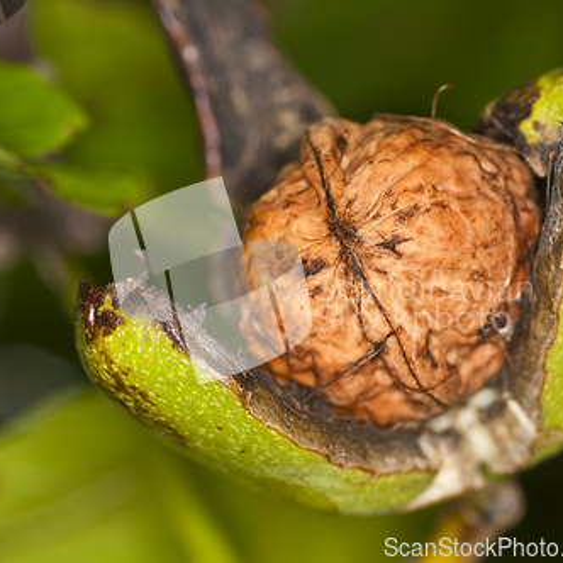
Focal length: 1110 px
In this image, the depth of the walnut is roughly 4.6 inches.
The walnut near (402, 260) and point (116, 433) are 2.9 inches apart.
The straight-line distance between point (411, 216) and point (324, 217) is 0.4 inches.
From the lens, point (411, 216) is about 4.6 inches away.
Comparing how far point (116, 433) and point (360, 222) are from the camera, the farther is point (116, 433).
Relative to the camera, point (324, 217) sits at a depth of 4.7 inches.
